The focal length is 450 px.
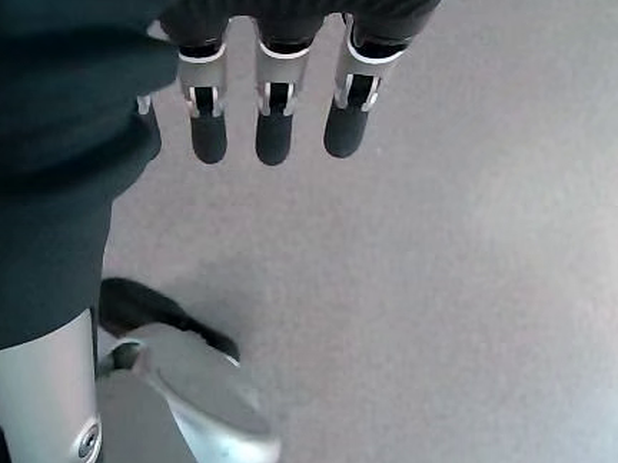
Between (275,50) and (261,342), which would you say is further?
(261,342)

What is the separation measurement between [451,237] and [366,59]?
0.52 metres

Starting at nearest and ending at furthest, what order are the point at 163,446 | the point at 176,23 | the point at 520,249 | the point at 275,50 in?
the point at 176,23
the point at 275,50
the point at 163,446
the point at 520,249

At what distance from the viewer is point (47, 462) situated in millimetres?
89

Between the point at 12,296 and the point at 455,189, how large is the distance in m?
0.64

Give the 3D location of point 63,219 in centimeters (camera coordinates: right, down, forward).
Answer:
(-3.6, -0.2, 6.2)

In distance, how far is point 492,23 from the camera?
0.72m

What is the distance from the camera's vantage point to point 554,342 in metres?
0.66

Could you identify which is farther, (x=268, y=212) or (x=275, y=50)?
(x=268, y=212)

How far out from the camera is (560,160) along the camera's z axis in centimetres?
70.7

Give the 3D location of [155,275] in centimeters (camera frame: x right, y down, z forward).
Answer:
(-18.8, 5.3, 52.7)

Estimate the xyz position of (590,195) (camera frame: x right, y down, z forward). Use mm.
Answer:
(382, -49, 711)

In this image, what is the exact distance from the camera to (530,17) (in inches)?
29.00

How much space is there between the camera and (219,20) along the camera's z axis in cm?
11.2

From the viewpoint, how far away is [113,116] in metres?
0.06

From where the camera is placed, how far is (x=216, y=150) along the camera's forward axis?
0.19 m

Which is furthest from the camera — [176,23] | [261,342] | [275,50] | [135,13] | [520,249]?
[520,249]

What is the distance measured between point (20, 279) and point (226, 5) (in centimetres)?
7.0

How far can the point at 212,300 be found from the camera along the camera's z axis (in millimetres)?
542

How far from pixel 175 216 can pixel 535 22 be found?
59.6 cm

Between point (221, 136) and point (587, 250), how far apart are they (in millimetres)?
652

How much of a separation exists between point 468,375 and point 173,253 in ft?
1.33
